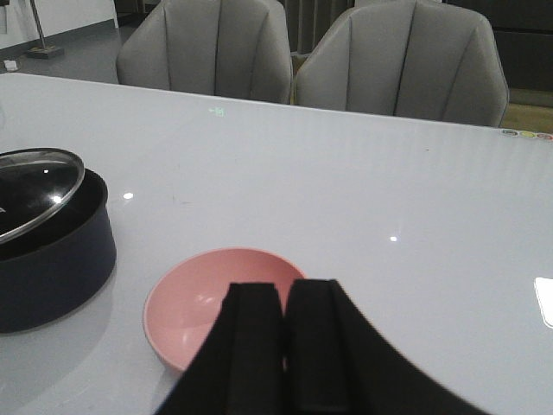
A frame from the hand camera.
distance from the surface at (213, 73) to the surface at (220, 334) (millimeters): 1129
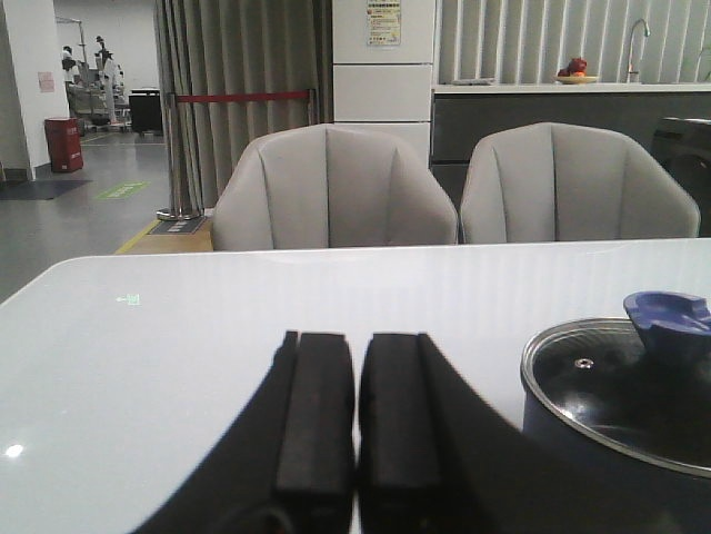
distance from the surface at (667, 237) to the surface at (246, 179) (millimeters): 823
